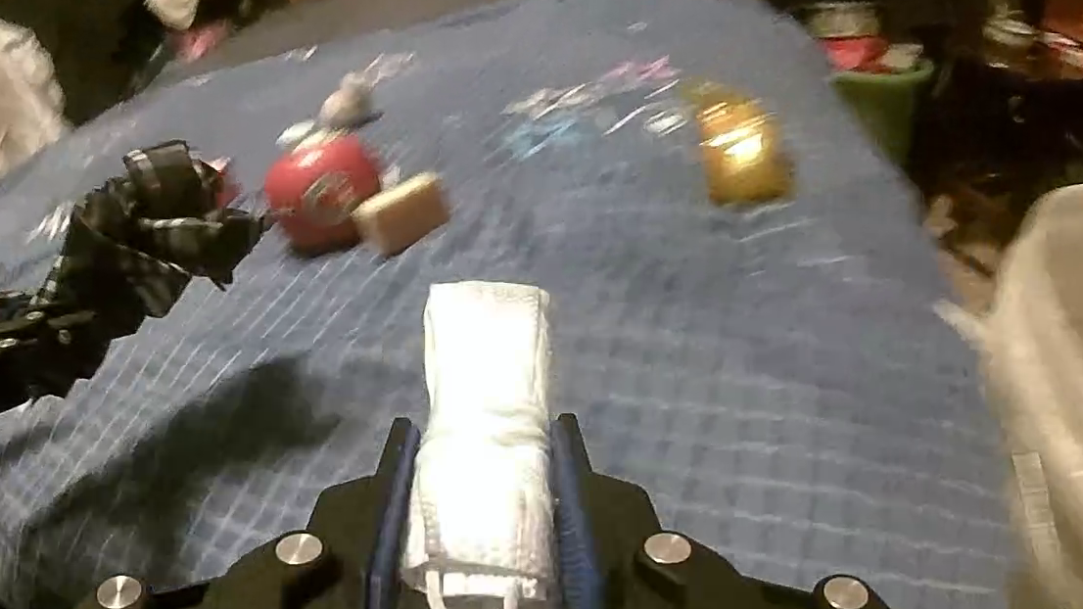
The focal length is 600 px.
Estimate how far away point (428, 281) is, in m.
0.310
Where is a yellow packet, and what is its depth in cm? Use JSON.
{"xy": [739, 153], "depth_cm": 29.7}
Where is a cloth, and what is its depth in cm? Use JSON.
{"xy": [162, 221], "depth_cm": 19.5}
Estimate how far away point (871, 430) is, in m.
0.170
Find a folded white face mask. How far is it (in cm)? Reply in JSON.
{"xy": [485, 398], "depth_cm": 11.9}
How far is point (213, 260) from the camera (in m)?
0.200
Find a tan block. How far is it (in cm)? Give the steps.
Location: (401, 211)
Edge pixels: (360, 237), (447, 194)
Size in pixels = √((447 − 360)² + (237 − 194)²) = 97 px
Real size ≈ 5.8 cm
Distance from the camera = focal length × real size / size in pixels = 600 × 5.8 / 97 = 35.9 cm
